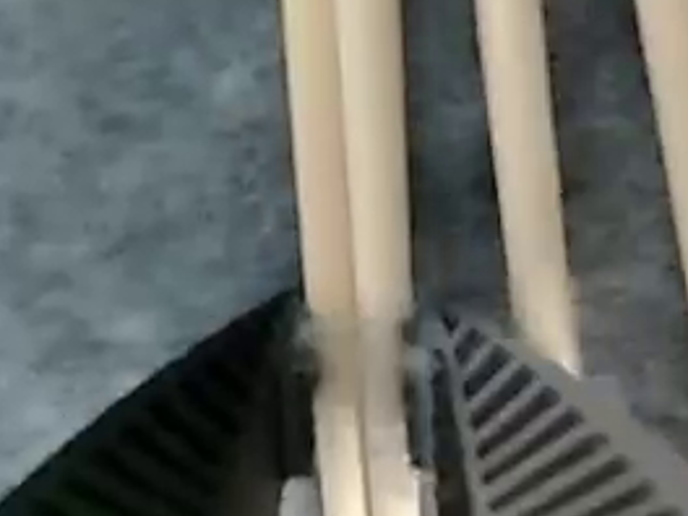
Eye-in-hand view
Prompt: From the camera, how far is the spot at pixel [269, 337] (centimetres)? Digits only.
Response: 12.3

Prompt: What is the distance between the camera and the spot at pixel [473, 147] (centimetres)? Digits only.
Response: 12.8

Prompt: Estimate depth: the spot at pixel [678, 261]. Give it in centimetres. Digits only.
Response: 13.5

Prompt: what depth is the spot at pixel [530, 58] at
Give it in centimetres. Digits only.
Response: 11.8

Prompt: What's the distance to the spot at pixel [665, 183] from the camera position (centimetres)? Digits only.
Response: 13.0

